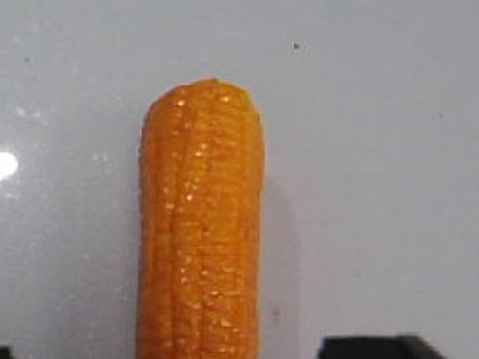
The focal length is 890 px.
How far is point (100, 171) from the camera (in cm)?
34.7
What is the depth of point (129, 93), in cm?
36.4
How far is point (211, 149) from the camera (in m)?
0.286
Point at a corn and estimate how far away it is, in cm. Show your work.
Position in the image: (202, 149)
Opposite edges: (140, 280), (256, 283)
Size in the image = √((256 - 140)² + (283 - 280)²) = 116 px
Real size ≈ 3.6 cm
Depth = focal length · real size / size in the image = 890 · 3.6 / 116 = 27.6 cm
